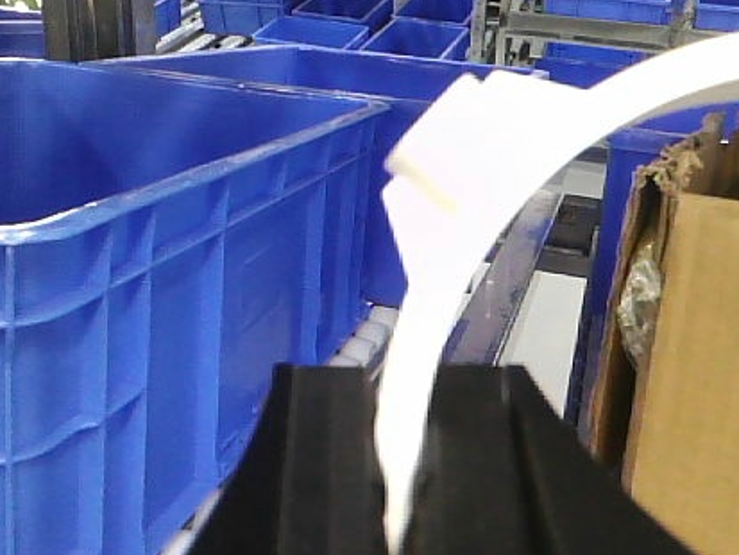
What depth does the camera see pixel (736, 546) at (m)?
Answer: approximately 0.348 metres
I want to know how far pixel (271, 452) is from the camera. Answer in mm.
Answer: approximately 97 millimetres
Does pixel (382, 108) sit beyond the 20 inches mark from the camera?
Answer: yes
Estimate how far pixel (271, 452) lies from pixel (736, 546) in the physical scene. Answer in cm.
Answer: approximately 30.4 centimetres
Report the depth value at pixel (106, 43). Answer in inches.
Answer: approximately 39.0 inches
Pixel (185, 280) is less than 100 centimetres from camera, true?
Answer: yes
